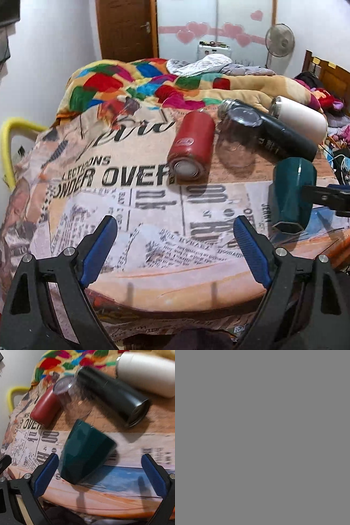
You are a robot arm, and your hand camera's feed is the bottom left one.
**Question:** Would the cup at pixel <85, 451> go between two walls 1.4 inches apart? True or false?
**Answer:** false

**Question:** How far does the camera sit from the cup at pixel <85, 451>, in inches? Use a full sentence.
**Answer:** The estimated depth of the cup at pixel <85, 451> from the camera is 4.8 inches.

